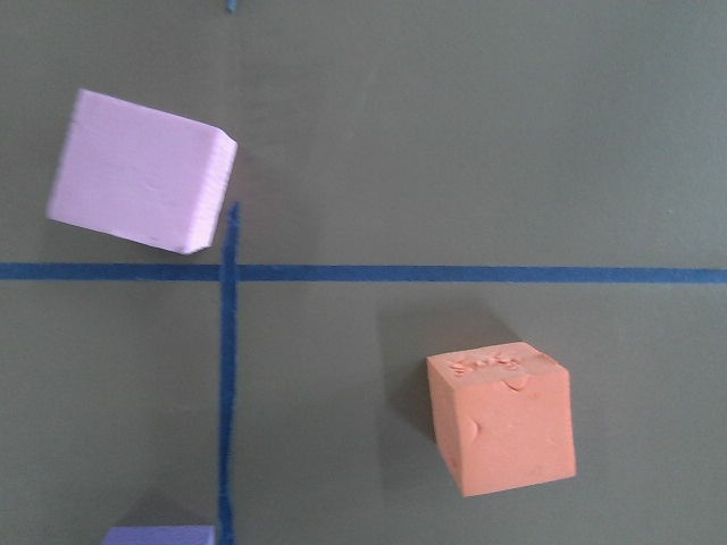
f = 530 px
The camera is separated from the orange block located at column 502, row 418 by twenty-six centimetres.
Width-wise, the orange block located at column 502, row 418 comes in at eight centimetres.
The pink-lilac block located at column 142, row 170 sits twenty-three centimetres from the camera.
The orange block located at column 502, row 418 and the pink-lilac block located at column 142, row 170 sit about twenty-one centimetres from each other.
